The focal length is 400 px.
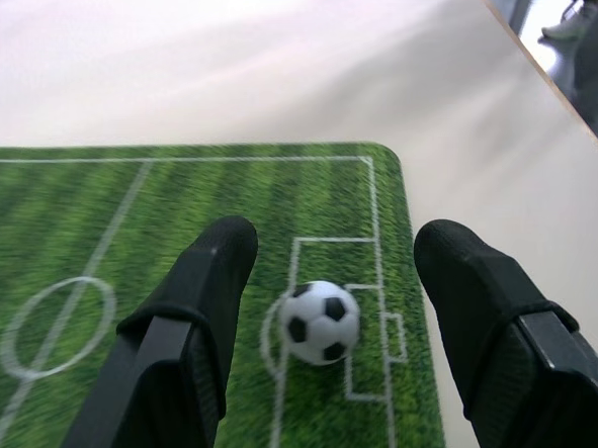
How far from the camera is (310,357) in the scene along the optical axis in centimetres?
12.3

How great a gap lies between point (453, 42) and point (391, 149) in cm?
14.1

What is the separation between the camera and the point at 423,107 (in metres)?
0.230

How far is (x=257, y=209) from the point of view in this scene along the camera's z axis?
18.5 cm

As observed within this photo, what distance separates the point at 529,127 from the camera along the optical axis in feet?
0.674

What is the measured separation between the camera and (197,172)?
20.9cm

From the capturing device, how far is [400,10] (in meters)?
0.342

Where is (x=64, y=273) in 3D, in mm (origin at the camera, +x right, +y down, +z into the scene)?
(-101, 21, 172)

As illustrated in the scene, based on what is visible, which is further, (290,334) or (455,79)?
(455,79)

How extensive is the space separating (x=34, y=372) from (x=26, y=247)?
0.235 feet

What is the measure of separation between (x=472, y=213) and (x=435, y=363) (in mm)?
72

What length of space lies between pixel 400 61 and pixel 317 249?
0.178 meters

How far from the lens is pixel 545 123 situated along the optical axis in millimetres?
207

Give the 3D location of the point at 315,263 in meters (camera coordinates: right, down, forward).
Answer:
(0.006, 0.016, 0.158)

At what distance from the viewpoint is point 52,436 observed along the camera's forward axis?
124 millimetres

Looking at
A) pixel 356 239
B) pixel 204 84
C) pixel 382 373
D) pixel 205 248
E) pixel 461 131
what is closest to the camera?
pixel 205 248

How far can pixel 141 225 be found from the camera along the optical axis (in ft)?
0.615

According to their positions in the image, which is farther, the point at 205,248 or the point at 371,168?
the point at 371,168

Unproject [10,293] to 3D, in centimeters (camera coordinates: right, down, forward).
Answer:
(-12.0, 2.9, 16.8)

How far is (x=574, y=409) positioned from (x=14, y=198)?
0.253 m

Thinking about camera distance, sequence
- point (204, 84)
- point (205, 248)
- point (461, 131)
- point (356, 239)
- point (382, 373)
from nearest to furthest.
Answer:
point (205, 248) → point (382, 373) → point (356, 239) → point (461, 131) → point (204, 84)

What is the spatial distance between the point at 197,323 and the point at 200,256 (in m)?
0.017

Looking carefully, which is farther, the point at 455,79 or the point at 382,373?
the point at 455,79
